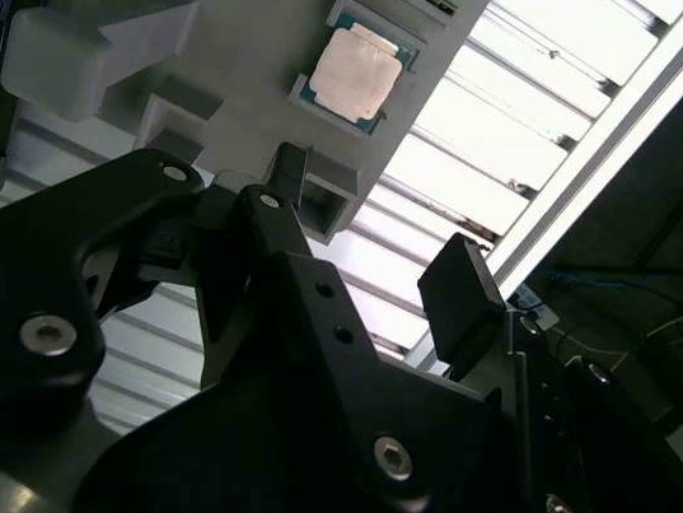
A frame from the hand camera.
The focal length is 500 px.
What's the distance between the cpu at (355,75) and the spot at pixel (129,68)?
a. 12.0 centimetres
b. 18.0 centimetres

a

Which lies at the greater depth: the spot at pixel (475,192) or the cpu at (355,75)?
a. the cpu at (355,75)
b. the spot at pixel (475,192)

b

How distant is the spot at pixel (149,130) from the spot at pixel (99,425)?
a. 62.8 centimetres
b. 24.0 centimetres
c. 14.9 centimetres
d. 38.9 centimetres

b

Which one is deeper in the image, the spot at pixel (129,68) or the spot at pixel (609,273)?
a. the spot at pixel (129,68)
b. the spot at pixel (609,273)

b

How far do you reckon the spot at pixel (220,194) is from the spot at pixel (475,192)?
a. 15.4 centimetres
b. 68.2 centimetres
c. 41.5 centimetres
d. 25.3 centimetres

d

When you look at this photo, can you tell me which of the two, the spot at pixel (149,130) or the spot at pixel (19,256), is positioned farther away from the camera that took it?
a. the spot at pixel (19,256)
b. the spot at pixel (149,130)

b

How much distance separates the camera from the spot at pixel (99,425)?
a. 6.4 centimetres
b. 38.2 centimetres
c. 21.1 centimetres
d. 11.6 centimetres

a

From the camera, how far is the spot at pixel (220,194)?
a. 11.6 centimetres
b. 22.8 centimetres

a

